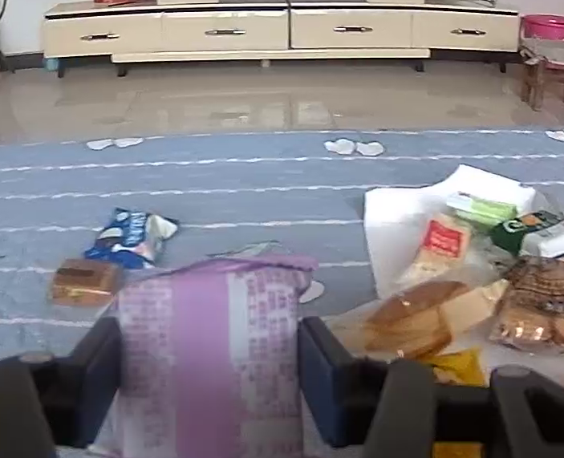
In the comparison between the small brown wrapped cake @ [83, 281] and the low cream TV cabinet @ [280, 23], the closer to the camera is the small brown wrapped cake.
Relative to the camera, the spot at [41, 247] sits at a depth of 50 cm.
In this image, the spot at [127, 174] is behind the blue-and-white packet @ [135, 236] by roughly 16 cm.
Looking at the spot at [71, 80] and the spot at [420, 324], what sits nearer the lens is the spot at [420, 324].
